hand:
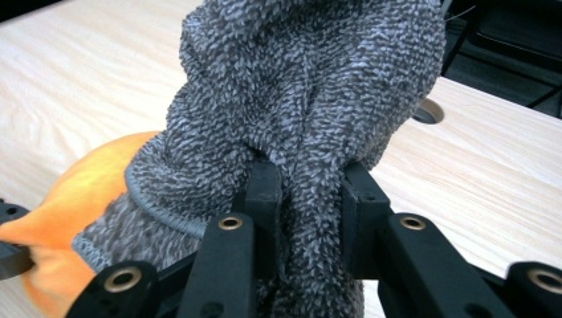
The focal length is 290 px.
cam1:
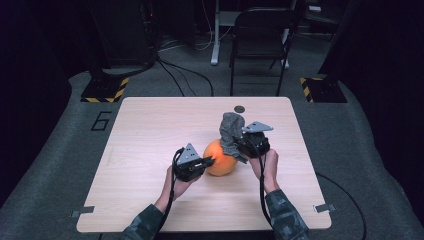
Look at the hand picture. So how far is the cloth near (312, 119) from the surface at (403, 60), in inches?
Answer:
1.2 inches
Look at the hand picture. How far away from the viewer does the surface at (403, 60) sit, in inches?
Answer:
3.1 inches
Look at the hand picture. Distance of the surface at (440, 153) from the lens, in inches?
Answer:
12.1 inches
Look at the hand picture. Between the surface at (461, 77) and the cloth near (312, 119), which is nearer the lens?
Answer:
the cloth near (312, 119)
